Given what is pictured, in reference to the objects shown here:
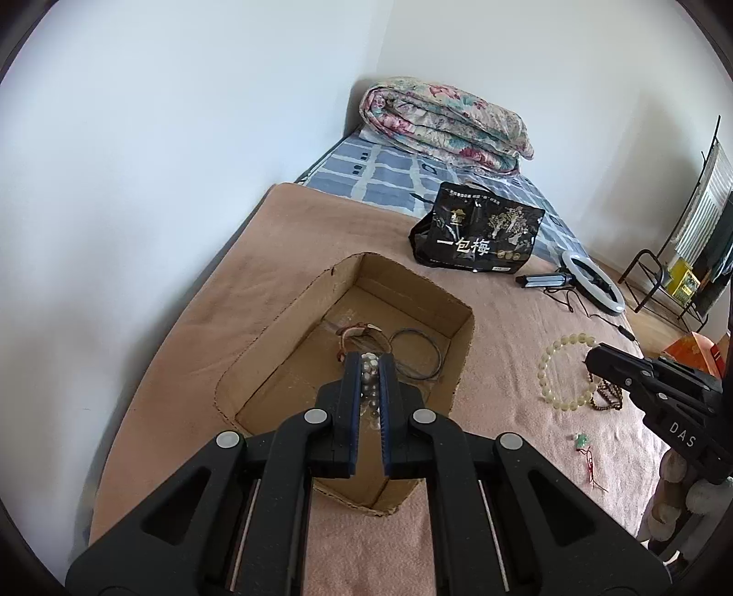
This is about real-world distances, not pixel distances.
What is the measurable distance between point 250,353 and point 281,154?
45.0 centimetres

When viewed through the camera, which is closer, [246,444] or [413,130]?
[246,444]

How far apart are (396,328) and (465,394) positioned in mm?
121

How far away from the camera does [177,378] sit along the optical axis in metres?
0.238

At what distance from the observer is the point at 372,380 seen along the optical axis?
0.114 m

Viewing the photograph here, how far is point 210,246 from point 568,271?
30.47 inches

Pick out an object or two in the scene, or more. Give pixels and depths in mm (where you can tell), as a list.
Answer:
- cardboard box (284, 321): 265 mm
- brown blanket (284, 257): 412 mm
- black bag (477, 234): 456 mm
- ring light (596, 284)

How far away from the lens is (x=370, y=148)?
3.200ft

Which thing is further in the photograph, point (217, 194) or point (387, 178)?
point (387, 178)

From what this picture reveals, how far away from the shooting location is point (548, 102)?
1.108m

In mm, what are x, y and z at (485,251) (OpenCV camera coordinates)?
(211, -67, 475)

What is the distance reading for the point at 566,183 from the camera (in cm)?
139.7

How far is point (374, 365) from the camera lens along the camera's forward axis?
0.117 meters

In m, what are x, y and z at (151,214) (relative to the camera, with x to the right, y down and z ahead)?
(-0.226, -0.078, 0.224)

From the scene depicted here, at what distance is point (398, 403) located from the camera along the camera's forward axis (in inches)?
3.45

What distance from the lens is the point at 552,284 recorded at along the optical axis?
52.0 centimetres

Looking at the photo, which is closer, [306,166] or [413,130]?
[306,166]

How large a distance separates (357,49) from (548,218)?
983mm
